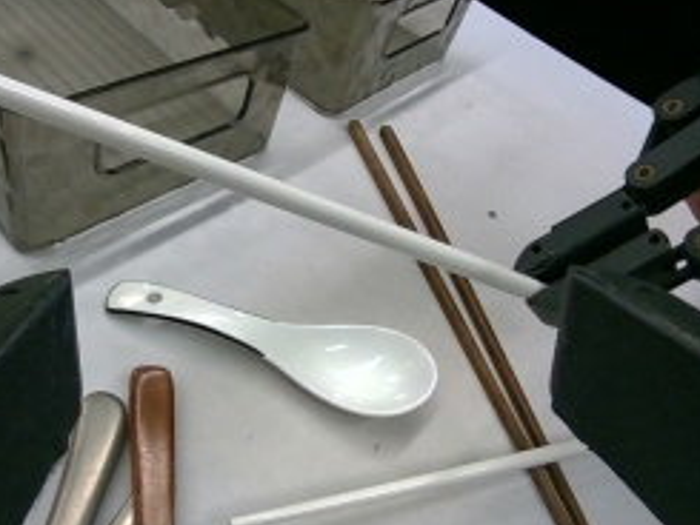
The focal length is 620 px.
Question: Let me know the depth of the surface at 421,446.
Answer: Approximately 25.4cm.

Question: Let me know the depth of the surface at 47,152.
Answer: Approximately 21.3cm.

Question: Let me know the depth of the surface at 98,232.
Answer: Approximately 26.6cm.

Question: Let me know the depth of the surface at 318,380.
Answer: Approximately 24.4cm.

